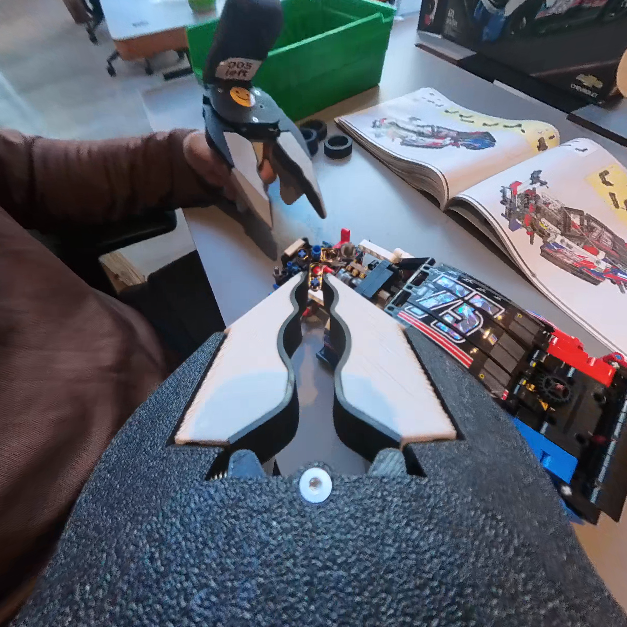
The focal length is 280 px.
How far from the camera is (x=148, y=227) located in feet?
1.325

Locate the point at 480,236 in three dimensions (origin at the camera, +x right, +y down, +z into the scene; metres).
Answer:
(0.192, -0.089, 0.318)

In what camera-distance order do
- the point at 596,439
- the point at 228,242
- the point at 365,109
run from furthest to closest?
the point at 365,109 > the point at 228,242 > the point at 596,439

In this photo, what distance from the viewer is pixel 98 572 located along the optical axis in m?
0.043

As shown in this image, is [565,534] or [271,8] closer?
[565,534]

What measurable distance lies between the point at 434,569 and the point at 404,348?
0.054 m

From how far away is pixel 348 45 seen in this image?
1.394ft

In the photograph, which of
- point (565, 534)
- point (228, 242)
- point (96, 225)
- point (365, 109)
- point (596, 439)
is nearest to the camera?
point (565, 534)

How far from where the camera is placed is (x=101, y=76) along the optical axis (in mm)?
2519

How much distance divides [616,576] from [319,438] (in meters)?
0.199

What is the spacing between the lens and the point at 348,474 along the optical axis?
21.6 cm

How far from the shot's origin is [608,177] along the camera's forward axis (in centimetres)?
31.0

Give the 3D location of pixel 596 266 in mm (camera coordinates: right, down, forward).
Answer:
(289, -49, 281)

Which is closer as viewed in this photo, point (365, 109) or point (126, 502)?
point (126, 502)

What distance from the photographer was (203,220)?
37.0 cm

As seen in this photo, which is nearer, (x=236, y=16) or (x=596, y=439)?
(x=596, y=439)

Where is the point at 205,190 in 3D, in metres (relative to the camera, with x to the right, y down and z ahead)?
(-0.140, -0.160, 0.363)

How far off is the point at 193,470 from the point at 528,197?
0.386 meters

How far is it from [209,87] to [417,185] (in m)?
0.260

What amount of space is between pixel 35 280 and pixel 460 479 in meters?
0.338

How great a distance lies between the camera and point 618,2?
0.363 meters

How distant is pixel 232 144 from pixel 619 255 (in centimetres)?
40.7

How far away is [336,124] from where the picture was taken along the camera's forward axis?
1.514 ft
